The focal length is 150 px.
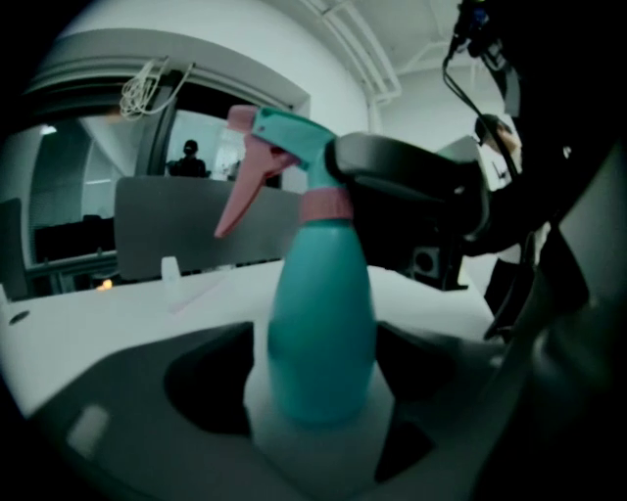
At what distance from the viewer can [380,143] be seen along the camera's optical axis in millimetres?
66

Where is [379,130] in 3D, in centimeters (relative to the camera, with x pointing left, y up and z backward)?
(-80.2, 149.4, -145.4)

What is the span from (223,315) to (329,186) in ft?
0.732

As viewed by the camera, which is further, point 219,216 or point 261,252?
point 261,252

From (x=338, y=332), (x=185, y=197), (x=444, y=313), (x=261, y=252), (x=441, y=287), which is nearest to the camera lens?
(x=338, y=332)

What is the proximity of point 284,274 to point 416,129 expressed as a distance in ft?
7.219

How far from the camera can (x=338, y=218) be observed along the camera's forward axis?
8.1cm

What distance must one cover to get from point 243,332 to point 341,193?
91 millimetres

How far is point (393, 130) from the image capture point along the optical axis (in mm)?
1424

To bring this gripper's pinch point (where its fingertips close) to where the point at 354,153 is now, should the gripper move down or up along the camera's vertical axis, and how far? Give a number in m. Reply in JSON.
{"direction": "up", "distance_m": 0.107}

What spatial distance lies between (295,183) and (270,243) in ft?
1.748

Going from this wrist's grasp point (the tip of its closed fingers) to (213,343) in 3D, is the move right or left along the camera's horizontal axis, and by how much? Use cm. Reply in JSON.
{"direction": "left", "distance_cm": 4.0}

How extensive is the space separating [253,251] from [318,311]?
0.417 meters

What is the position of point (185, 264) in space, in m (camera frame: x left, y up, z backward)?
(0.324, -0.037, -0.298)

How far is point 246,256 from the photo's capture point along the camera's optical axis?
41.9 cm

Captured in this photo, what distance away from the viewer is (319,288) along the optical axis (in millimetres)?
66

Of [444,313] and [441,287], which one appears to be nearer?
[441,287]

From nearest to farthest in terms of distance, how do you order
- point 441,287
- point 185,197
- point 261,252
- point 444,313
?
point 441,287
point 444,313
point 185,197
point 261,252

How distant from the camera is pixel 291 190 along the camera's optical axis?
34.31 inches

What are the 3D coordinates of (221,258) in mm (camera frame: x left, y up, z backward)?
(258, -25, -367)

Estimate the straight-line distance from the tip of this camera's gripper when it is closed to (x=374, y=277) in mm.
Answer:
313

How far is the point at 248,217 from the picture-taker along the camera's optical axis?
0.405 metres

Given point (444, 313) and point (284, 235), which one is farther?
point (284, 235)

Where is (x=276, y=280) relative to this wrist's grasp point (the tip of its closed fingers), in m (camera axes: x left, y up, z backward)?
(0.102, -0.021, -0.239)

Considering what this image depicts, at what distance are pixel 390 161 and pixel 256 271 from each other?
1.343 feet

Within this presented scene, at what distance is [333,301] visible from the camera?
0.208ft

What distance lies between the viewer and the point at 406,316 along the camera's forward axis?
20.1 centimetres
